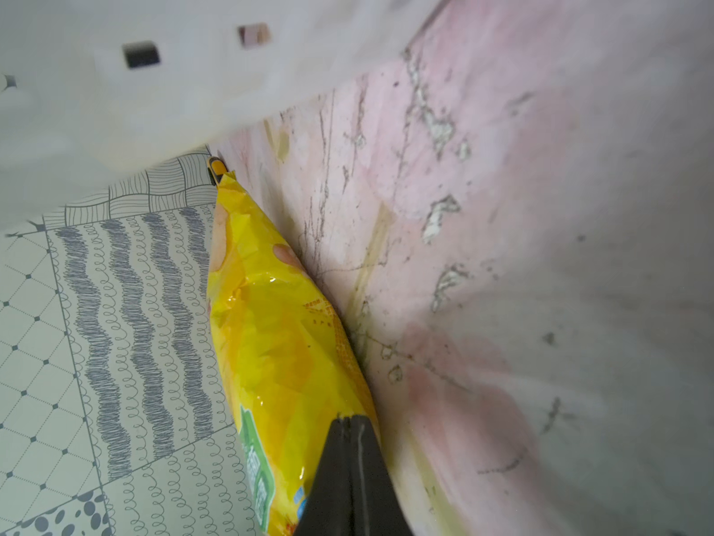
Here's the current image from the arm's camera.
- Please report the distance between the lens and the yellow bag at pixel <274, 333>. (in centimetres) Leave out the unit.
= 13.8
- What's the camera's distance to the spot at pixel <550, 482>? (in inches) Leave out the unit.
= 3.0
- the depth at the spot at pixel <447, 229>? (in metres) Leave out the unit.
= 0.085
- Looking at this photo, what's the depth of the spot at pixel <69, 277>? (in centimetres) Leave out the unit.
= 43.6
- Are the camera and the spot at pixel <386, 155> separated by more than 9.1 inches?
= no
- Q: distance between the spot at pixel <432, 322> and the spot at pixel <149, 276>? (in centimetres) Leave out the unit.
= 52.4
